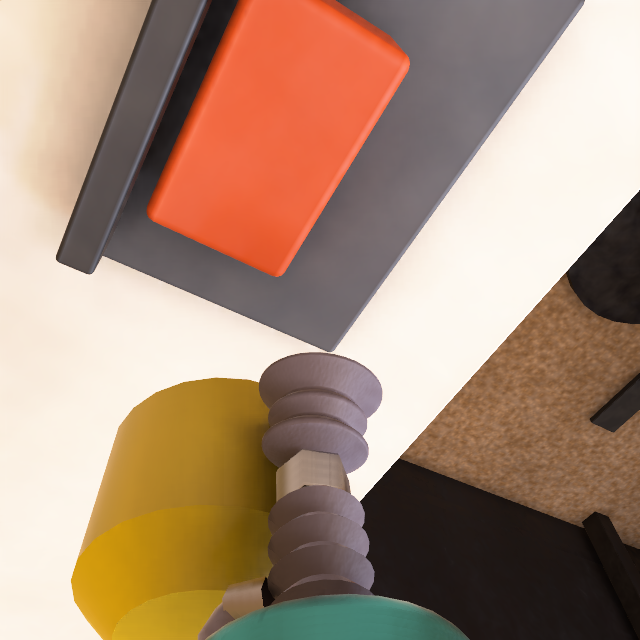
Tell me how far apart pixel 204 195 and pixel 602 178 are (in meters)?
0.180

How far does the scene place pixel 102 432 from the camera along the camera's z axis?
1.118ft

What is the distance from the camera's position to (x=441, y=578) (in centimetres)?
115.8

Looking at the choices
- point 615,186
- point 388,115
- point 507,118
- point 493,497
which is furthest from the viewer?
point 493,497

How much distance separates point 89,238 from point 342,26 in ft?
0.362

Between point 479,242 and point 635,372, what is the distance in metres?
1.164

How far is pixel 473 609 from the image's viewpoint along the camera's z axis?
113.9cm

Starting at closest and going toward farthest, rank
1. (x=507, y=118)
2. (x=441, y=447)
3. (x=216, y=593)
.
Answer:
(x=216, y=593) < (x=507, y=118) < (x=441, y=447)

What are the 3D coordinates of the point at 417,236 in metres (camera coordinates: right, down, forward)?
(0.046, -0.039, 0.281)

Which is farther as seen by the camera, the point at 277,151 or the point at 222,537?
the point at 277,151

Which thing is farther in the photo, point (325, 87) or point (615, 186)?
point (615, 186)

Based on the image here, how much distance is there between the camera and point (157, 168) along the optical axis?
238 millimetres

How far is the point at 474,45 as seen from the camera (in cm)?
21.9

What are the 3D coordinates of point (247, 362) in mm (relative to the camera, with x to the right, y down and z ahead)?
(-38, 23, 318)

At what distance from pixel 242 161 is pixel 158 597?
139 millimetres

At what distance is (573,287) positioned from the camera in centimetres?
112.0

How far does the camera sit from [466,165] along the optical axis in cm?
24.5

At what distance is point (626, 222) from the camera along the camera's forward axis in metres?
1.036

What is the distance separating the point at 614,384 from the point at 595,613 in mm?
510

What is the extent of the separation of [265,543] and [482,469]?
1.408 meters

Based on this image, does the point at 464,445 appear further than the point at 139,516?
Yes

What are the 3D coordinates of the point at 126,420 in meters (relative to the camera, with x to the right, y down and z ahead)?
(-0.045, 0.023, 0.138)

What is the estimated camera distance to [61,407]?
0.329 m
